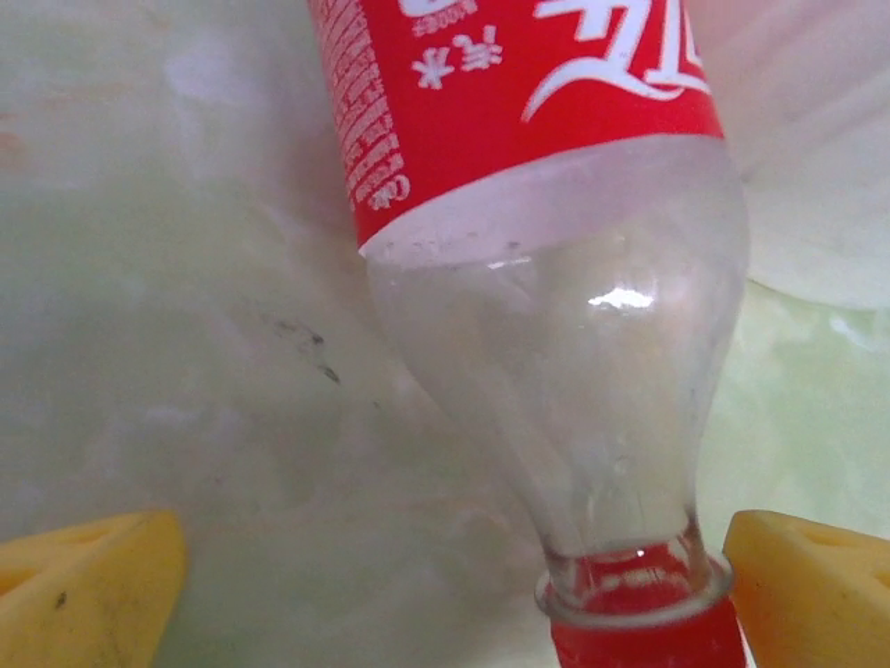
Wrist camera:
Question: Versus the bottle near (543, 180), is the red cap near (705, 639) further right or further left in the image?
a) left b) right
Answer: b)

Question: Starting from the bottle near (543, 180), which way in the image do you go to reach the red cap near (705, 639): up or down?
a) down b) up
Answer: a)

